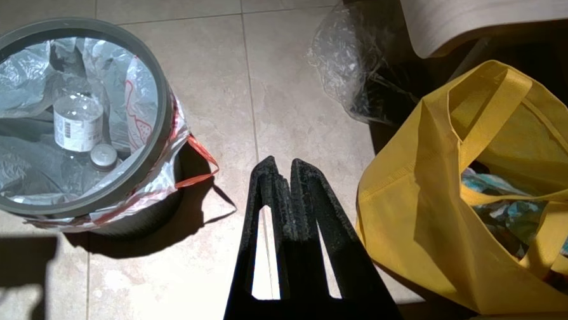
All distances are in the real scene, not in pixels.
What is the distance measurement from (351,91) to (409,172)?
29.1cm

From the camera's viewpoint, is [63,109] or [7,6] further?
[7,6]

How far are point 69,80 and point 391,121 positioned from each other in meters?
0.55

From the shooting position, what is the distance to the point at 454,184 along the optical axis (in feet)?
1.53

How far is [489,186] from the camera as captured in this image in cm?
53.6

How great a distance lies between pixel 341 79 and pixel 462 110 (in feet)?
1.21

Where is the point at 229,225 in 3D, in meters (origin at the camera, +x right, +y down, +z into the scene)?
(-0.098, 0.116, 0.713)

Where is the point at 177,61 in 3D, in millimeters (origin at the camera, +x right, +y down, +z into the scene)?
(-218, -199, 831)

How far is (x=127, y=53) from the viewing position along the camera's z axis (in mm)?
516

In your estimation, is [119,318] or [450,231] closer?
[450,231]

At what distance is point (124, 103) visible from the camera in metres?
0.55

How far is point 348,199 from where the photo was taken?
750mm

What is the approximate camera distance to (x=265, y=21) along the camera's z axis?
88.0 centimetres

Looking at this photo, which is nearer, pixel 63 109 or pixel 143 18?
pixel 63 109

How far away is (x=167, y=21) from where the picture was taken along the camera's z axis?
0.87 meters

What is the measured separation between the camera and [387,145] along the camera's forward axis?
62.8 cm

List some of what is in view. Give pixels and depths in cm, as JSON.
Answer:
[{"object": "yellow bag", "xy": [421, 224], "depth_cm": 57.6}]

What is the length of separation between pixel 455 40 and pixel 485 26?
0.03 m
